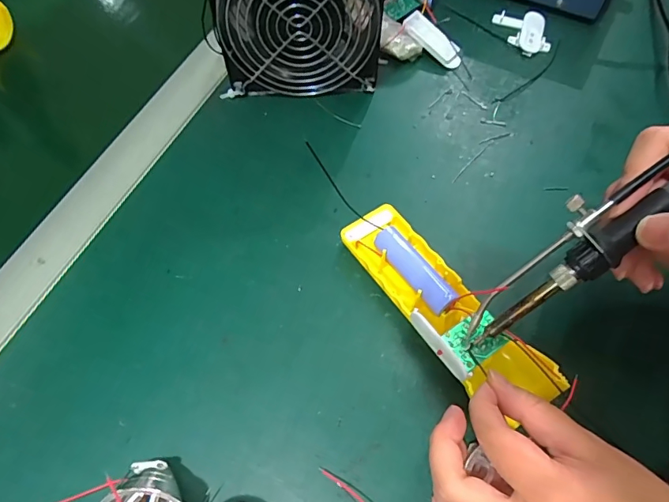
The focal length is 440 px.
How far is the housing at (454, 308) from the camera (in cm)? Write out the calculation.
Opposite edges: (363, 215), (555, 400)
True size ~ 16.8 cm
Size in the image = sqrt((555 - 363)**2 + (400 - 215)**2) = 267 px
Distance from the camera = focal length * true size / size in the image = 440 * 16.8 / 267 = 27.7 cm
